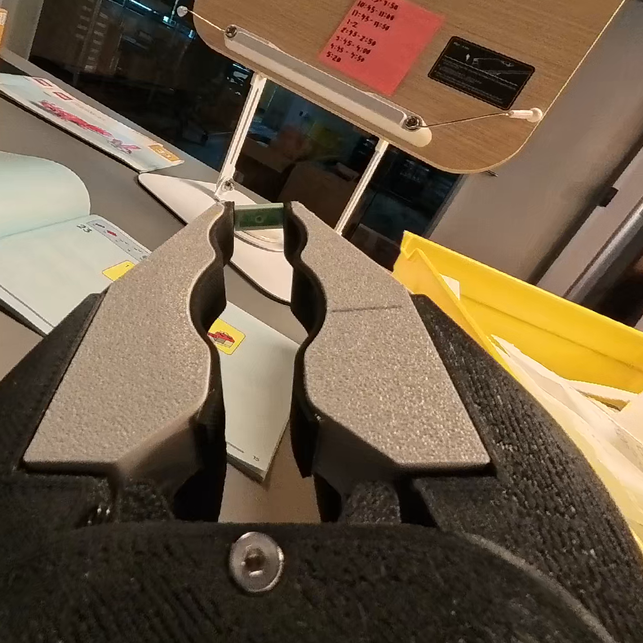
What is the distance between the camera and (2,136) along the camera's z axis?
34.4 centimetres

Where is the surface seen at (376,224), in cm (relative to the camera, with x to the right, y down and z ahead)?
(48.4, -94.8, 422.3)

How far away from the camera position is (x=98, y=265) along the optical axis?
26.7cm

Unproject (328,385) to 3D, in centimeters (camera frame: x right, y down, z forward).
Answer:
(0.0, 0.9, 7.9)

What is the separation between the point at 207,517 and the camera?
180 millimetres

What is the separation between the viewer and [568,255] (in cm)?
384.4

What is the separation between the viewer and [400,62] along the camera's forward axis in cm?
36.5

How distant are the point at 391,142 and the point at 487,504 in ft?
1.151

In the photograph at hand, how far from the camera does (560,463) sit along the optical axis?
7.3cm

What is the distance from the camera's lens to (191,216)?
40.4 cm

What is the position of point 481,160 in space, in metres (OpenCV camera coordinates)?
(0.122, -0.129, 0.358)

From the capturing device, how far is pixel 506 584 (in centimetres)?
5.7

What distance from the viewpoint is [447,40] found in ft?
1.176

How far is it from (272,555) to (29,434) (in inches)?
1.58
